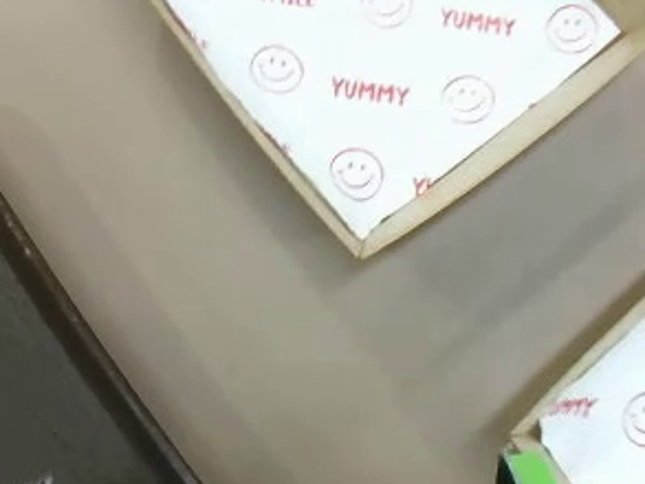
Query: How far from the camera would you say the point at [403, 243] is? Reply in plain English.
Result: It's about 259 mm away.
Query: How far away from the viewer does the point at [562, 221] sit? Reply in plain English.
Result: About 257 mm from the camera.
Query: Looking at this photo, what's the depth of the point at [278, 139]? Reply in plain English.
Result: It's about 260 mm away.
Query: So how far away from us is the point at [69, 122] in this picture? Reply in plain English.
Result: It's about 272 mm away.
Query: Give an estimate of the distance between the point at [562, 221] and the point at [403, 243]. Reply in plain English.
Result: ~54 mm
